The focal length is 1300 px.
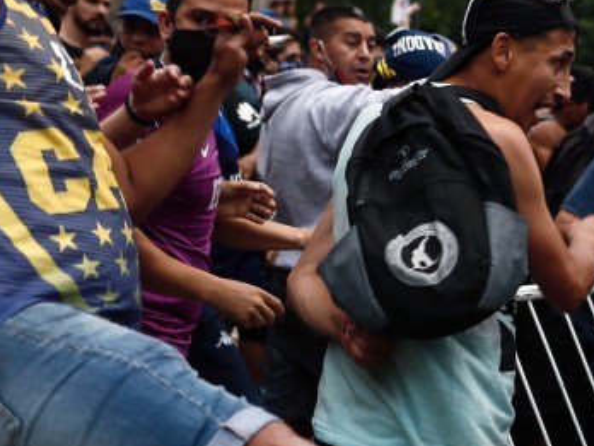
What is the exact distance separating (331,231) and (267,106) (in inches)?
86.6

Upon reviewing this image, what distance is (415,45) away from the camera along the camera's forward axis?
494cm

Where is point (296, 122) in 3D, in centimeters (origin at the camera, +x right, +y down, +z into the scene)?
(0, -37, 499)

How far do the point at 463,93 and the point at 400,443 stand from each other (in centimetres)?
79

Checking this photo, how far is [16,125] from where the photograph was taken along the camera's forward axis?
7.58 ft

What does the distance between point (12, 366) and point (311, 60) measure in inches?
182

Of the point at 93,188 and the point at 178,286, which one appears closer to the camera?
the point at 93,188

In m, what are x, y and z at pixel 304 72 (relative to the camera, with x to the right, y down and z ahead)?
(0.04, -0.59, 5.25)

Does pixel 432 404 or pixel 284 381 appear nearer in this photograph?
pixel 432 404

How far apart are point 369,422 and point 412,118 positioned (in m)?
0.67

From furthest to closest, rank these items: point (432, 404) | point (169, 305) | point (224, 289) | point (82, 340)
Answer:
point (169, 305) → point (224, 289) → point (432, 404) → point (82, 340)

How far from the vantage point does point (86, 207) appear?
233 centimetres

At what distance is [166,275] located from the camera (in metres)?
3.20

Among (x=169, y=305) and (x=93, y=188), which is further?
(x=169, y=305)

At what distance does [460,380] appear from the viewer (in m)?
2.84

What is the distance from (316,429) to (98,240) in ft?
2.82

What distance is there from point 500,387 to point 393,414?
0.27 m

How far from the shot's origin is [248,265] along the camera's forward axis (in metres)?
5.38

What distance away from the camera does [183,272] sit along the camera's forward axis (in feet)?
10.7

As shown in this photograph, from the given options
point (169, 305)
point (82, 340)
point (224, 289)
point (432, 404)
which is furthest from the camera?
point (169, 305)

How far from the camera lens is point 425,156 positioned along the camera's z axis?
273 cm

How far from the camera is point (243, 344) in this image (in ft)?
18.8

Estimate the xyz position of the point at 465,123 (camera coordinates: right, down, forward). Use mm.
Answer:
(353, -208, 2744)
